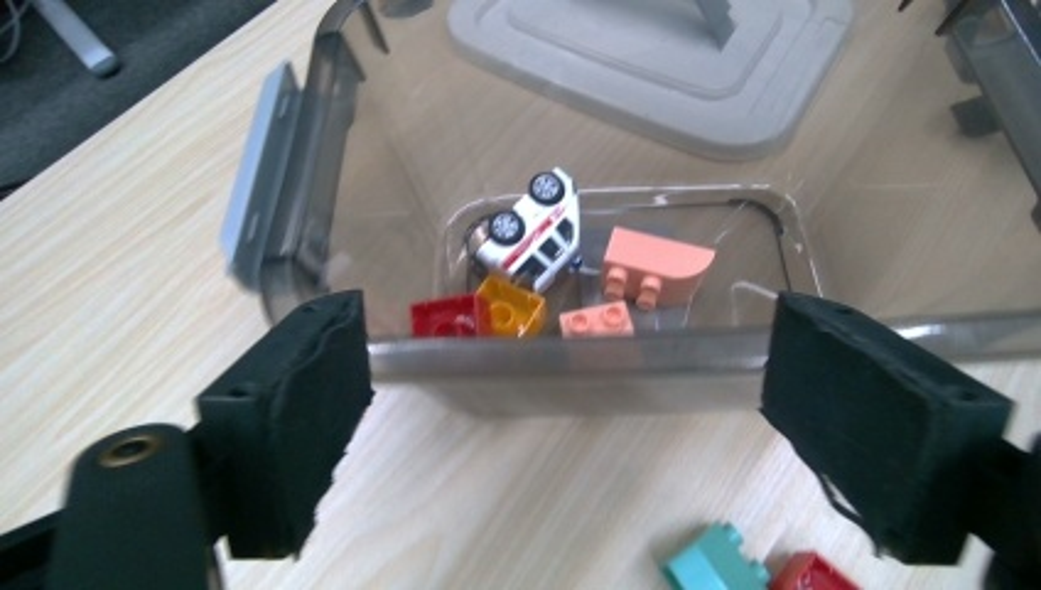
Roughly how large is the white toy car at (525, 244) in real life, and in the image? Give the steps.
True span ≈ 5.3 cm
Edge pixels: (496, 271), (576, 198)
Span in pixels = √((576 − 496)² + (271 − 198)²) = 108 px
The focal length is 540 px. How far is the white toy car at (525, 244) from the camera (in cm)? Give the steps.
Depth = focal length × true span / span in pixels = 540 × 5.3 / 108 = 26.5 cm
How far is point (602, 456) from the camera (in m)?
0.245
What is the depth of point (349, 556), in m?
0.235
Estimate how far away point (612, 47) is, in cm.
35.1
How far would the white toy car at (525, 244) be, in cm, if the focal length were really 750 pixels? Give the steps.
Depth = focal length × true span / span in pixels = 750 × 5.3 / 108 = 36.8 cm
